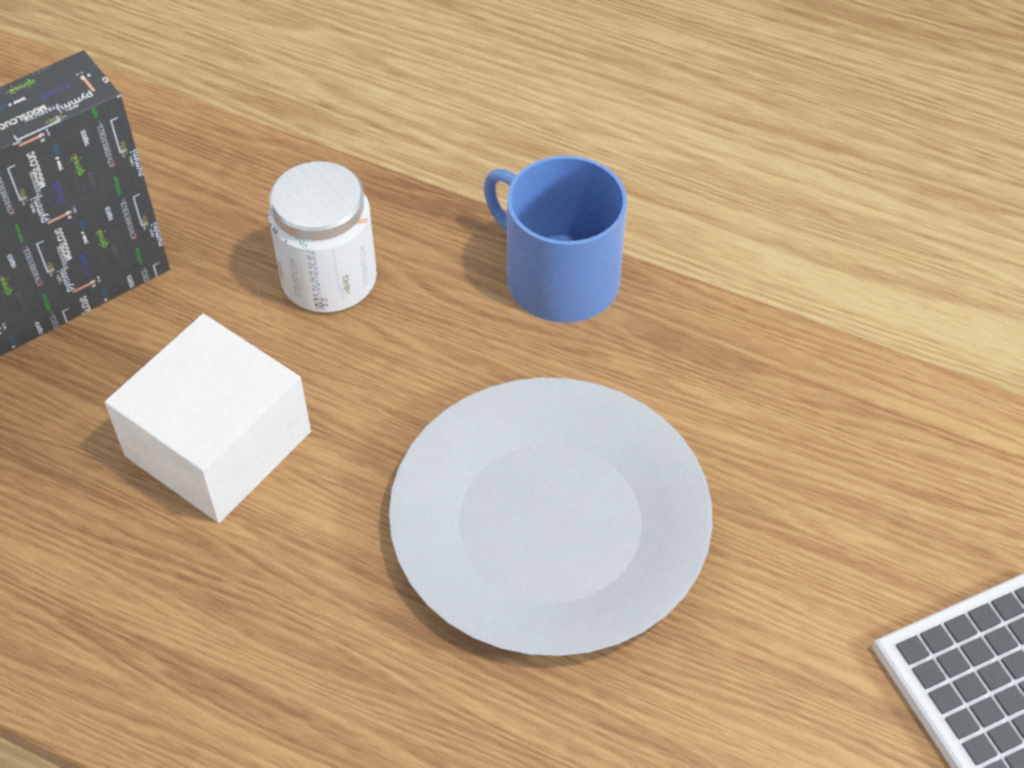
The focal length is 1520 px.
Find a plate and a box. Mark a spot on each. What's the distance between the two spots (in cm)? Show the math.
Plate: pixel (550, 516), depth ≈ 107.9 cm
Box: pixel (210, 416), depth ≈ 104.9 cm
Offset across the image ≈ 24.6 cm
Depth offset = 107.9 - 104.9 = 3.0 cm
Distance = sqrt(offset across the image^2 + depth offset^2) = sqrt(24.6^2 + 3.0^2) = 24.8 cm
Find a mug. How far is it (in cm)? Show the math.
Pixel: (561, 214)
Edge pixels: (547, 158), (582, 320)
Size in pixels = sqrt((582 - 547)^2 + (320 - 158)^2) = 166 px
Real size ≈ 12.7 cm
Depth = focal length * real size / size in pixels = 1520 * 12.7 / 166 = 116.3 cm
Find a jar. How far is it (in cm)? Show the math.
Pixel: (322, 236)
Edge pixels: (309, 163), (337, 310)
Size in pixels = sqrt((337 - 309)^2 + (310 - 163)^2) = 150 px
Real size ≈ 11.5 cm
Depth = focal length * real size / size in pixels = 1520 * 11.5 / 150 = 116.5 cm
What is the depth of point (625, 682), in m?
1.009
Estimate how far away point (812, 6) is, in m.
2.637
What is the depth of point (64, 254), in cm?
113.4
